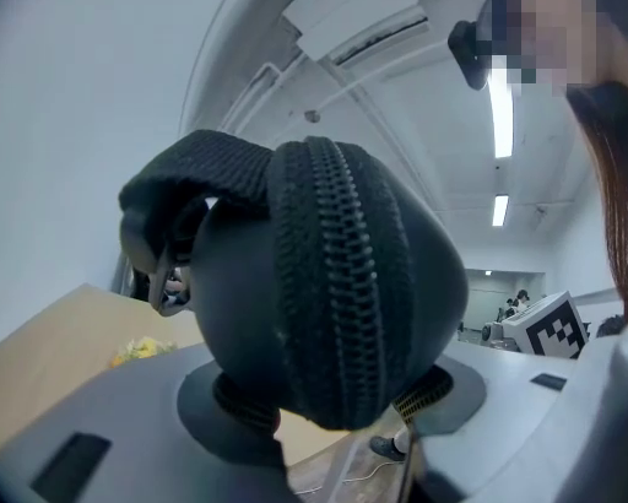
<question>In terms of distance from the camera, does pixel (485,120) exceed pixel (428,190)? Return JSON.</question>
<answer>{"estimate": false}</answer>
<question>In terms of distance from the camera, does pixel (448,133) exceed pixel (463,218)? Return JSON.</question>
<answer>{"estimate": false}</answer>
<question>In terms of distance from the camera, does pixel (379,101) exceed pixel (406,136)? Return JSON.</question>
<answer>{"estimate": false}</answer>
